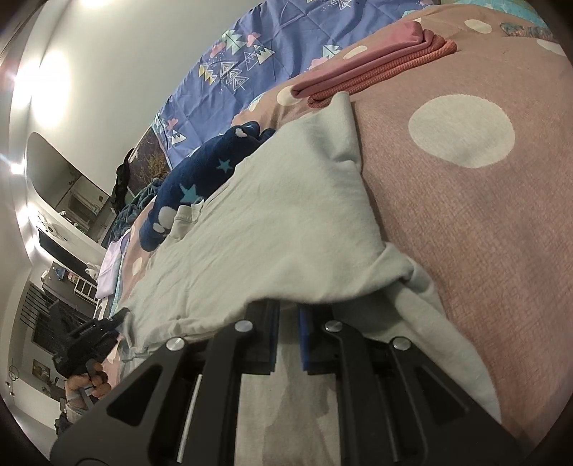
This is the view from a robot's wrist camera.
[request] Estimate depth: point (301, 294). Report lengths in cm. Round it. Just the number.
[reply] 10
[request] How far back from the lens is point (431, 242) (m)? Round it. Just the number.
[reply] 0.07
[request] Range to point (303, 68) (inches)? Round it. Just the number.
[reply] 27
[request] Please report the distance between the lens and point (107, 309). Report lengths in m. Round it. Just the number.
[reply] 0.62
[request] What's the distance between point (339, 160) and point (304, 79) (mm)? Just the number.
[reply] 151
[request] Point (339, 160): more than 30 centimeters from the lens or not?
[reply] no
